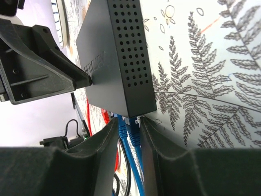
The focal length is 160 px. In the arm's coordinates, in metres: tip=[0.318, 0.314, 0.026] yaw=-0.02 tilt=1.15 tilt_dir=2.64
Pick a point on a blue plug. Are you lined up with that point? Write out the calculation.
Blue plug: at (134, 132)
Where the gripper would land if lowered straight down: (129, 120)
Error right in the picture ~ 0.009 m
Error up in the picture ~ -0.008 m
Picture right, in the arm's axes = (cos(yaw), sin(yaw)) = (cos(-0.02), sin(-0.02)) = (1.000, -0.020)
Picture up, in the arm's axes = (-sin(yaw), cos(yaw)) = (0.020, 1.000)
Move = error right * picture right + error up * picture up = 0.009 * (1.000, -0.020) + (-0.008) * (0.020, 1.000) = (0.009, -0.008) m
Target = tip + move = (0.318, 0.314) + (0.009, -0.008) = (0.327, 0.306) m
Length of the move = sqrt(0.009**2 + (-0.008)**2) = 0.012 m
Lined up (within 0.02 m)? 0.012 < 0.02, so yes
